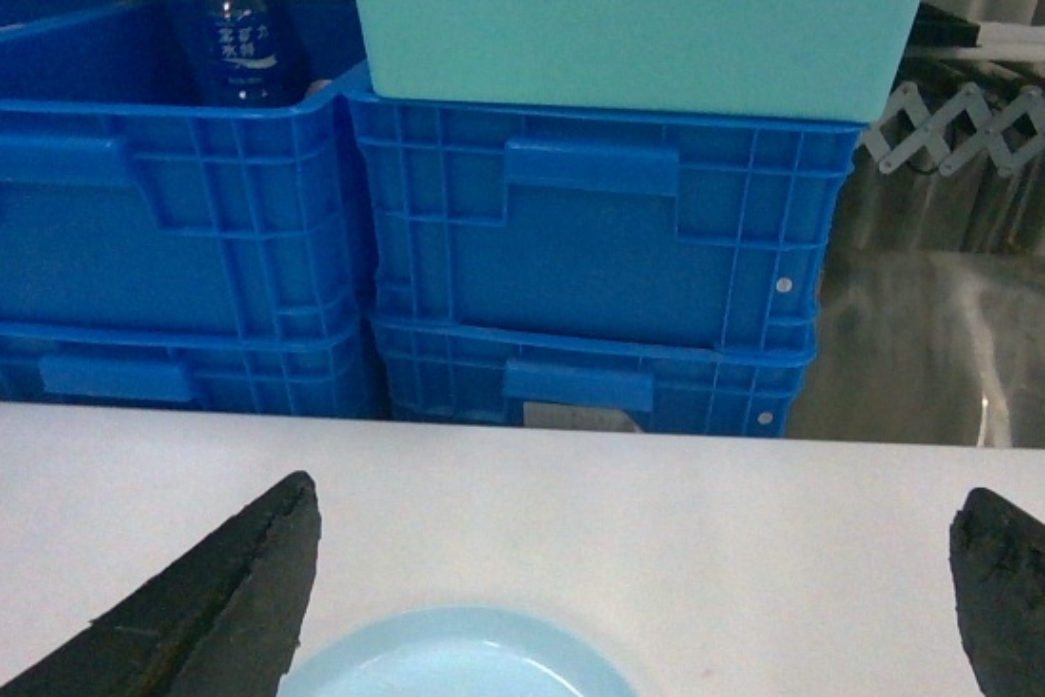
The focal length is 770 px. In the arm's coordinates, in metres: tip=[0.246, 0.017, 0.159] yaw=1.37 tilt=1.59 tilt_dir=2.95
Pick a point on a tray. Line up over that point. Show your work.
Tray: pixel (457, 696)
Where the gripper would land: below the picture
Error right in the picture ≈ -0.057 m
Error up in the picture ≈ 0.141 m
Picture right, in the arm's axes = (cos(yaw), sin(yaw)) = (cos(1.37), sin(1.37)) = (0.199, 0.980)
Picture up, in the arm's axes = (-sin(yaw), cos(yaw)) = (-0.980, 0.199)
Move = error right × picture right + error up × picture up = -0.057 × (0.199, 0.980) + 0.141 × (-0.980, 0.199) = (-0.150, -0.028) m
New position = tip + move = (0.246, 0.017) + (-0.150, -0.028) = (0.096, -0.011) m
Distance to move = √((-0.150)² + (-0.028)²) = 0.153 m
Already lined up (within 0.02 m)? 0.153 ≥ 0.02, so no
